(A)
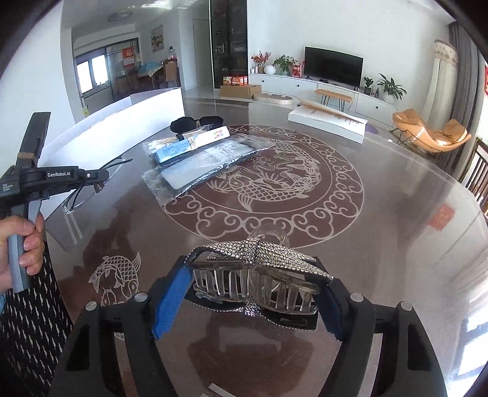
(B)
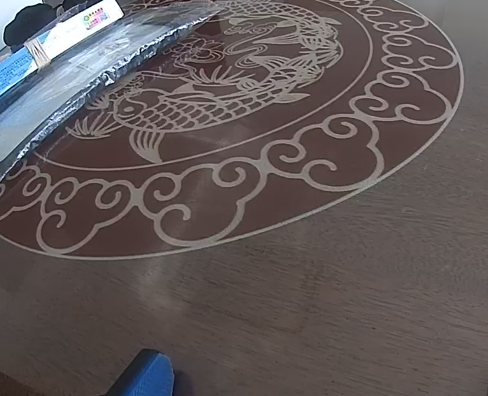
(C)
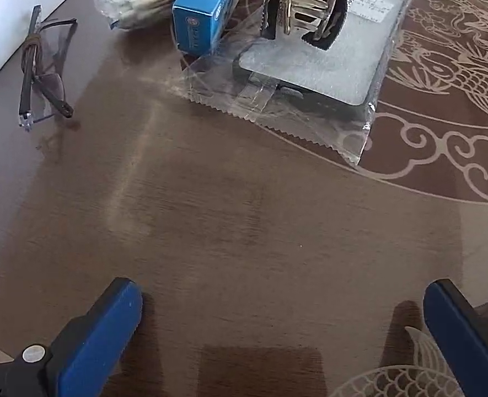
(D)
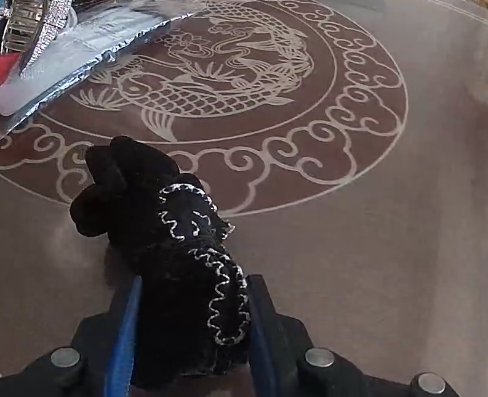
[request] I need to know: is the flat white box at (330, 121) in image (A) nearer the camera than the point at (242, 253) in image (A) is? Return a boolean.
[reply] false
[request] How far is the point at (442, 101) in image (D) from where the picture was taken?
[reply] Maybe 10.2 inches.
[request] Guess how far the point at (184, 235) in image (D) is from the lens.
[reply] That's 4.5 inches.
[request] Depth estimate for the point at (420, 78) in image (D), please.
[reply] Depth: 10.9 inches.
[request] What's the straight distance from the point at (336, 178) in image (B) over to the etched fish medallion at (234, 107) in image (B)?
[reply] Around 3.0 inches, point to point.
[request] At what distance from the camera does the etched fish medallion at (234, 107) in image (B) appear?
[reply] Roughly 8.2 inches.
